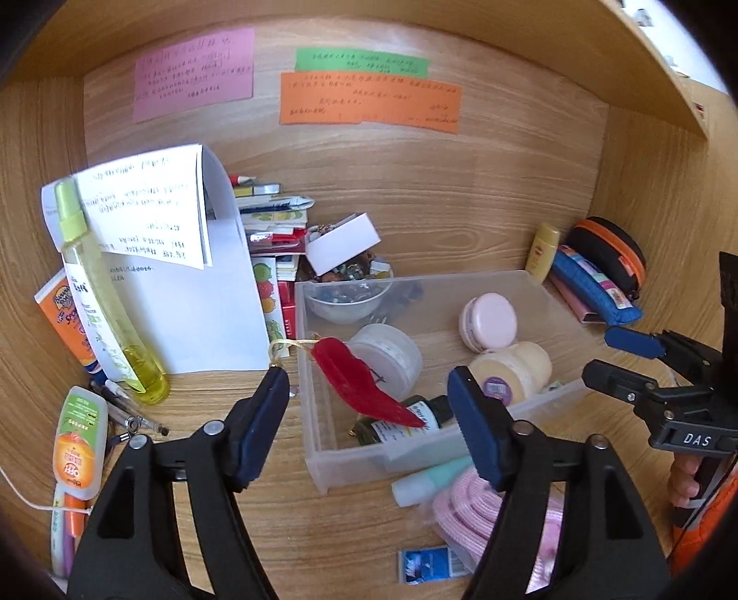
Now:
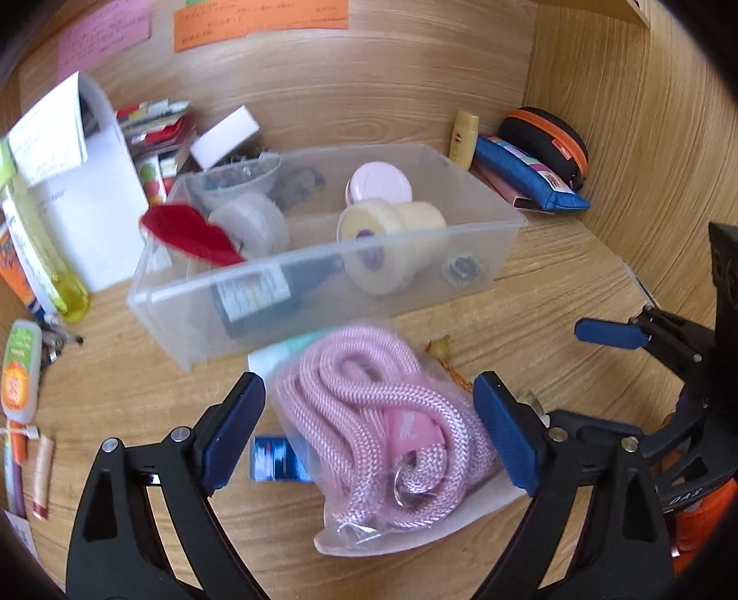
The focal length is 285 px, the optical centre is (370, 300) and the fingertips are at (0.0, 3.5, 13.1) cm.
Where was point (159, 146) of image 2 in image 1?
[280, 248]
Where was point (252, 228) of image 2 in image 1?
[398, 369]
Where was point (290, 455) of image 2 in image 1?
[425, 562]
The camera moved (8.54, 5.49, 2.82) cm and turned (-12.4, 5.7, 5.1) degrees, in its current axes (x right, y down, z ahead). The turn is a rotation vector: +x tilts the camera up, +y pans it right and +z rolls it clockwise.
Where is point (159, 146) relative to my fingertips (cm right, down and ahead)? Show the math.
Match in image 1: (280, 248)
Lens distortion: too large to triangulate
Estimated depth: about 17.1 cm
Right of the camera: about -18.6 cm
Down from the camera: about -13.5 cm
From the fingertips = (right, down, depth) - fingertips = (-18.6, -13.5, 17.1) - (0.0, 3.5, 13.1) = (-18.6, -17.0, 4.0) cm
Between the fingers? no
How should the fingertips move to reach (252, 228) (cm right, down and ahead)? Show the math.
Match in image 1: (398, 369)
Lens distortion: too large to triangulate
Estimated depth: about 18.2 cm
Right of the camera: about -8.3 cm
Down from the camera: about -5.0 cm
From the fingertips = (right, down, depth) - fingertips = (-8.3, -5.0, 18.2) - (0.0, 3.5, 13.1) = (-8.3, -8.5, 5.1) cm
Between the fingers? no
